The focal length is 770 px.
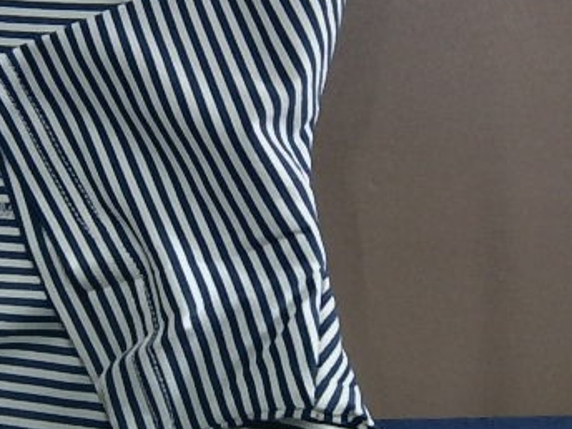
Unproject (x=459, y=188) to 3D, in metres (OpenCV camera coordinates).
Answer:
(0.063, -0.009, 0.285)

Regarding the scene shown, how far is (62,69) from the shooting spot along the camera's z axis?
291mm

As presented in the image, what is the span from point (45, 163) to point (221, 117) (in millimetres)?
71

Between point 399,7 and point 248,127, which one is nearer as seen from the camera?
point 248,127

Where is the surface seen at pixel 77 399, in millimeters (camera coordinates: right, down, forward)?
(-76, 68, 274)

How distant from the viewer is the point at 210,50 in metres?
0.289

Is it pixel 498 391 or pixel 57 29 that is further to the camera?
pixel 57 29

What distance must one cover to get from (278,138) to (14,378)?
0.131 m

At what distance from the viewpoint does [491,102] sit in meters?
0.289

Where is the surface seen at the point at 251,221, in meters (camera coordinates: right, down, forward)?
(-0.012, 0.003, 0.275)

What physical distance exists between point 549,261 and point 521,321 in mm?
24

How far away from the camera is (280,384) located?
0.262 m

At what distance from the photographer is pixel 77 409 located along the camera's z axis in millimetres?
273

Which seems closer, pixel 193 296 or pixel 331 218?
pixel 193 296

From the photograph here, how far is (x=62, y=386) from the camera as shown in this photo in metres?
0.275

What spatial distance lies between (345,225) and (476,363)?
2.67 inches

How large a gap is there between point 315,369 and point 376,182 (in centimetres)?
7.4

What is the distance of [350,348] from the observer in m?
0.280

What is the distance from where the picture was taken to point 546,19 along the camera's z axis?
0.291 metres

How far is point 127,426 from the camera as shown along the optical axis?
265mm

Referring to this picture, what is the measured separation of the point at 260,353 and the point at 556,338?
10.4 centimetres
